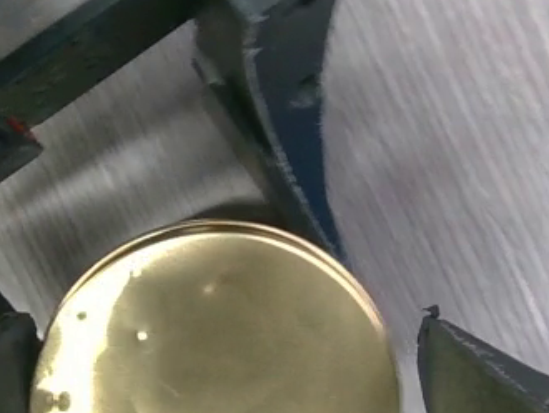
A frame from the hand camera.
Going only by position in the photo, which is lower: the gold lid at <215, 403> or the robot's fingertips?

the gold lid at <215, 403>

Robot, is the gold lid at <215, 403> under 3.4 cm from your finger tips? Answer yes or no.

yes

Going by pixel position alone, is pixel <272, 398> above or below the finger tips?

below

